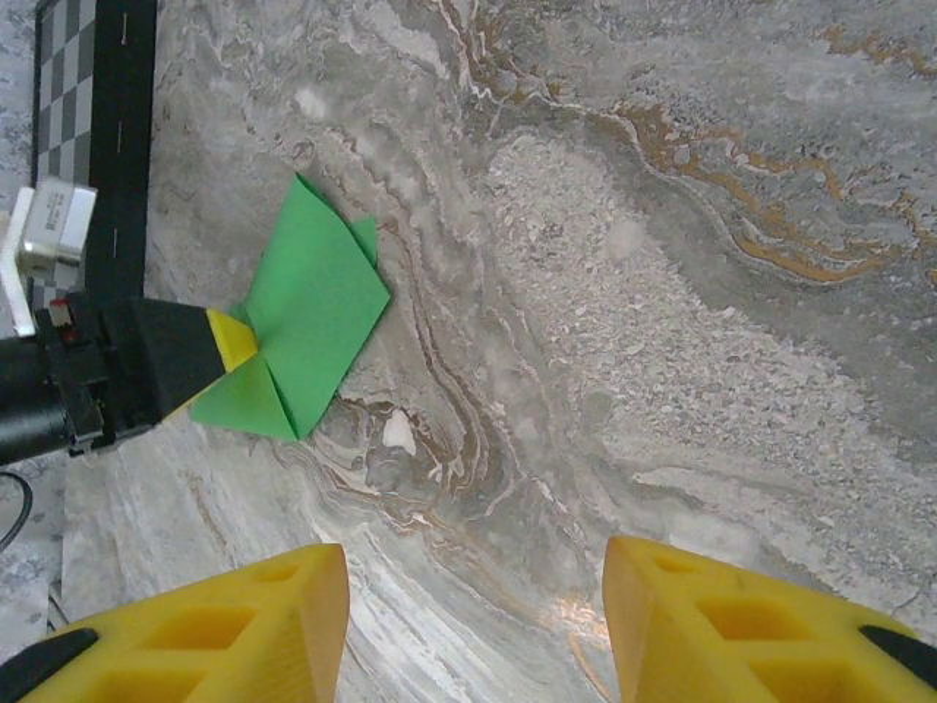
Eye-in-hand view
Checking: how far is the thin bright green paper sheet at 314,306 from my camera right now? Approx. 28.7 cm.
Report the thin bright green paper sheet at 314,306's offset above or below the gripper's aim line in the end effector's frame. Down: 3.0 cm.
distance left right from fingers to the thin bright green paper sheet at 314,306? Left: 7.9 cm.
